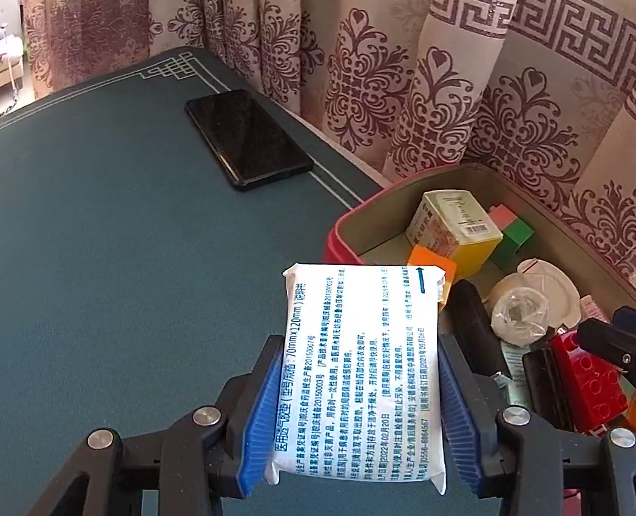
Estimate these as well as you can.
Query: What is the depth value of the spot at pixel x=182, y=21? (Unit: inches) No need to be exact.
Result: Approximately 18 inches
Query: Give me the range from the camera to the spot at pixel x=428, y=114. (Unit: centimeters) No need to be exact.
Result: Approximately 25 centimeters
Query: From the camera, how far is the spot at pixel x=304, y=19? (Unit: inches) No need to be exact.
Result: Approximately 14 inches
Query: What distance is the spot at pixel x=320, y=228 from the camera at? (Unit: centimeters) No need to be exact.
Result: Approximately 29 centimeters
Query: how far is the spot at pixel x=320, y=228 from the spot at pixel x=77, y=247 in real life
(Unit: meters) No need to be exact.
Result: Approximately 0.20 meters
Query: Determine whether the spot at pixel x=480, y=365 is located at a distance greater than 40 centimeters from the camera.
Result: No
